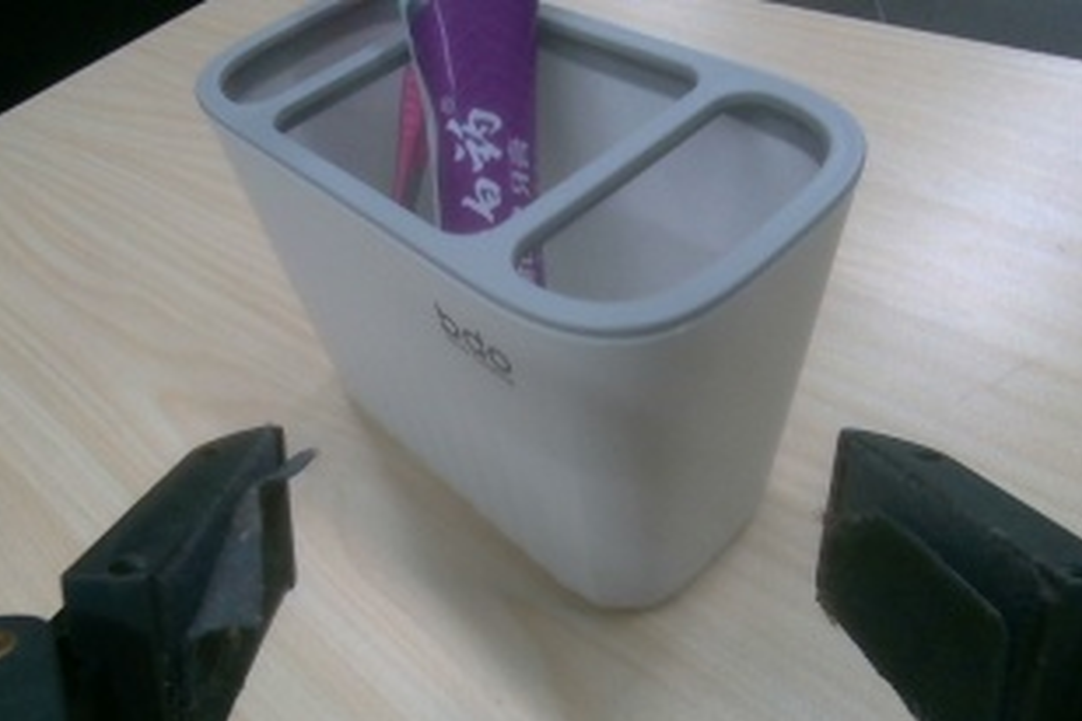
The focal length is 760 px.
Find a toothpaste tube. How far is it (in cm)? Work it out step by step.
Position in the image: (474, 36)
Edges: (428, 117), (533, 117)
Size in pixels = 533 − 428 = 105 px
True size ≈ 2.4 cm
Depth = focal length × true size ÷ size in pixels = 760 × 2.4 ÷ 105 = 17.4 cm
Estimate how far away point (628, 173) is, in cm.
14.1
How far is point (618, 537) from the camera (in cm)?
17.0
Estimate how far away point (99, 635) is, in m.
0.07
